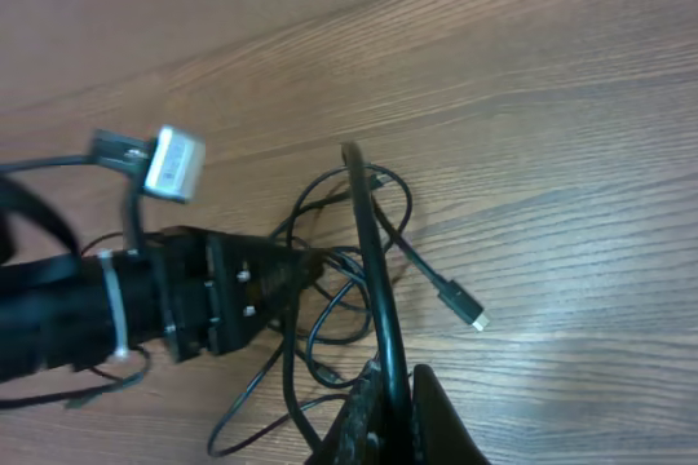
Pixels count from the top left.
Prompt: Length of the white tag (longest side), in centimeters? A rough figure will do.
Response: 4

Prompt: How far is the white tag near (173, 163) from the loose plug near (465, 314), in centimeters? A rough figure will do.
Response: 25

